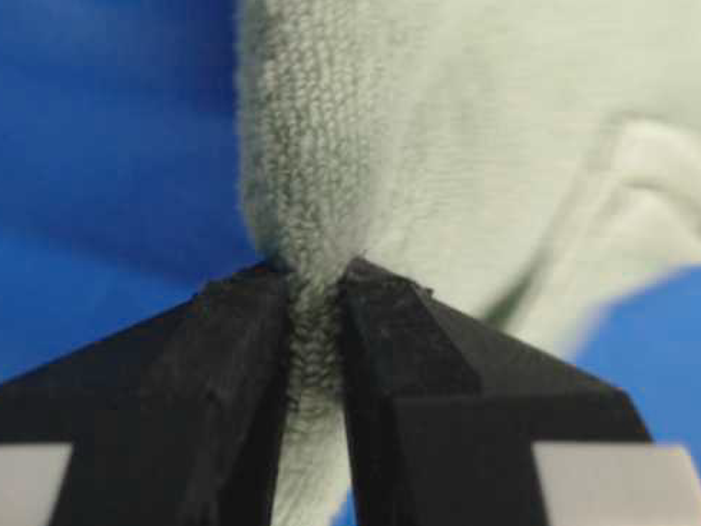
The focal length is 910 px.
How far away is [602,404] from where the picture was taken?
10.3 centimetres

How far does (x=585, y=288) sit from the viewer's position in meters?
0.26

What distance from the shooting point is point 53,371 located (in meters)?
0.11

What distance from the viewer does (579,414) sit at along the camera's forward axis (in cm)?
10.1
